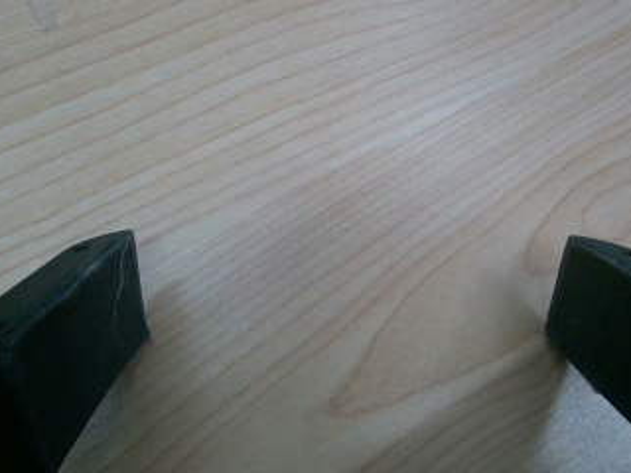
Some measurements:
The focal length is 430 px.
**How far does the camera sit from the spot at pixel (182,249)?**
10.6 centimeters.

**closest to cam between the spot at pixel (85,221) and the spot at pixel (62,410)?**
The spot at pixel (62,410).

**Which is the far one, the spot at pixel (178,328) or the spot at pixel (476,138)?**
The spot at pixel (476,138).

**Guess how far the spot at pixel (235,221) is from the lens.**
10.9 centimeters.

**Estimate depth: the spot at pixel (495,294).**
10.3 centimeters.

